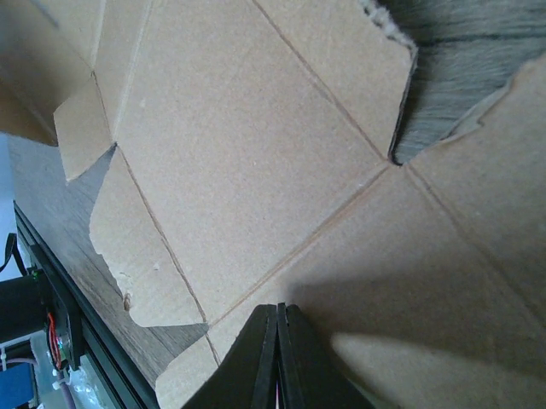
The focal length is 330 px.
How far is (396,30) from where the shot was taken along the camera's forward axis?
0.07m

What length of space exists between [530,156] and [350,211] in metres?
0.04

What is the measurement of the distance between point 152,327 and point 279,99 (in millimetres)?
149

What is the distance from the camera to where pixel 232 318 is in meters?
0.12

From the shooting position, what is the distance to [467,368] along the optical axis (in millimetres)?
66

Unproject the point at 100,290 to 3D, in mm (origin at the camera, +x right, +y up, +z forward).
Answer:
(-129, -65, 249)

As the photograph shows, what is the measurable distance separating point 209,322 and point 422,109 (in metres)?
0.11

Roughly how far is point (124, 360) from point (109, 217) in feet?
0.34

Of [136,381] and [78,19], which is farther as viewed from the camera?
[136,381]

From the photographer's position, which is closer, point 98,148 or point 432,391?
point 432,391

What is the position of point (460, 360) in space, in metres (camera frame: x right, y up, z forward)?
(0.038, -0.032, 0.067)

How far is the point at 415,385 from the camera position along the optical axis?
7.4 cm

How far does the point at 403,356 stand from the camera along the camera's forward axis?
0.07 meters

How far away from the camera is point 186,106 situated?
122 millimetres

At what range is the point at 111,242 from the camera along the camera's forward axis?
19.5cm

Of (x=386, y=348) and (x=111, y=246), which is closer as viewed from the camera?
(x=386, y=348)

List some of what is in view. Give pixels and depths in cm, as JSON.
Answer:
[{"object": "paper box", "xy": [256, 145], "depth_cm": 9.9}]

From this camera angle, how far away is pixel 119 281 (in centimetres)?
19.5
